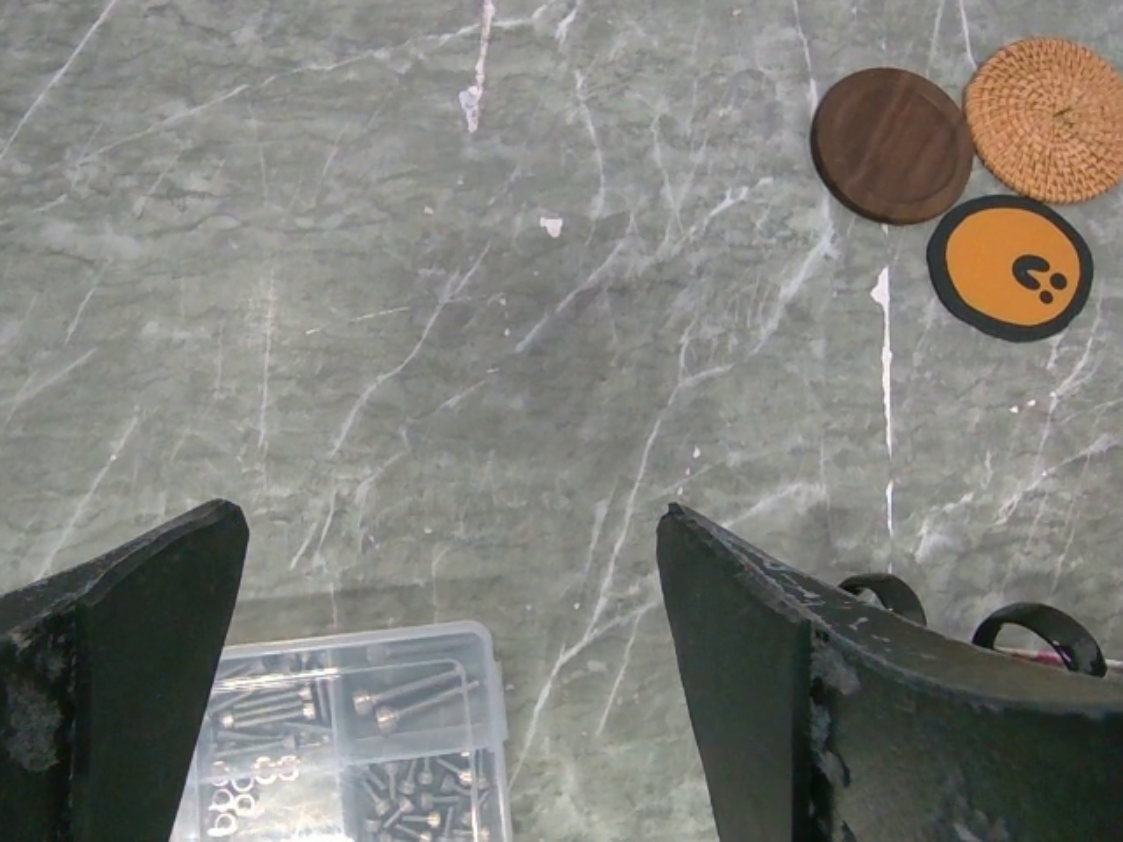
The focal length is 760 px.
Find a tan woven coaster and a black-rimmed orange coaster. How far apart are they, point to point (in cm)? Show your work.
Tan woven coaster: pixel (1050, 100), depth ≈ 41.9 cm
Black-rimmed orange coaster: pixel (1008, 253), depth ≈ 40.3 cm
Offset across the image ≈ 9.6 cm
Depth offset = 41.9 - 40.3 = 1.6 cm
Distance = sqrt(offset across the image^2 + depth offset^2) = sqrt(9.6^2 + 1.6^2) = 9.7 cm
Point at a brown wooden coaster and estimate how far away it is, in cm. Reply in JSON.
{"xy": [890, 132], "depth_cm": 40.7}
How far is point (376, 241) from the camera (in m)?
0.382
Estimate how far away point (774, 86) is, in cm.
41.2
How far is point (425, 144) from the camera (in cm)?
39.2
